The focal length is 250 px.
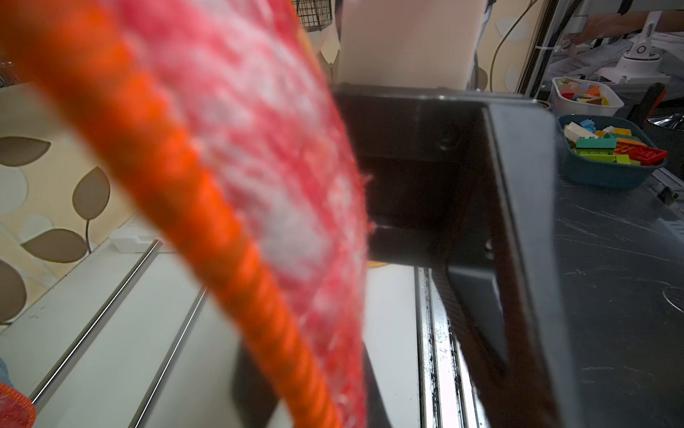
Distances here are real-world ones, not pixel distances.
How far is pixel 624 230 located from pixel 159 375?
0.826 meters

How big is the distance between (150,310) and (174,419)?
189 mm

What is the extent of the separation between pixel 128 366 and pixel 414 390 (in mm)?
418

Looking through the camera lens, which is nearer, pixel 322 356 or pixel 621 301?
pixel 322 356

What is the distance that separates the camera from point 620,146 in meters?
0.548

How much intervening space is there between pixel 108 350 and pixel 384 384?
0.431 metres

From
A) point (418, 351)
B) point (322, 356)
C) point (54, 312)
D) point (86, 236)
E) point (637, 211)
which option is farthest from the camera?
point (86, 236)

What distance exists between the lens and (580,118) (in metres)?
0.650

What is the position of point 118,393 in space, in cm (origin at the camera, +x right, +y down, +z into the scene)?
(-31.3, 23.5, 35.3)

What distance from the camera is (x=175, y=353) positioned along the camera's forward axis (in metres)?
0.385

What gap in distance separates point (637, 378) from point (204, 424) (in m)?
0.544

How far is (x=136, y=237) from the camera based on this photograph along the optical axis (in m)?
0.522

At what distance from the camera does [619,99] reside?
0.733 m

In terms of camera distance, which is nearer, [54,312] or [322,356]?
[322,356]

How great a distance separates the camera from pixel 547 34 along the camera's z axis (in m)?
0.578

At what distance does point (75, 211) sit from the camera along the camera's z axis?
0.558m

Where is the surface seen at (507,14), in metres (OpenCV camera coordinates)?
(0.399, -0.450, 0.596)

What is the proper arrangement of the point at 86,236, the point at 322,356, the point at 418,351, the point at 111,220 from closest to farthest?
the point at 322,356 < the point at 418,351 < the point at 86,236 < the point at 111,220

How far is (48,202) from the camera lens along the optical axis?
515 millimetres

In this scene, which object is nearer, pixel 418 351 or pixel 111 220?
pixel 418 351

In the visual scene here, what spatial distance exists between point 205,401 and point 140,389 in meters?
0.101

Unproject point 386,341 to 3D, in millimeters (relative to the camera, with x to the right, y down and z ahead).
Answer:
(67, 176, 371)

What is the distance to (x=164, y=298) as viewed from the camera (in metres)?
0.456
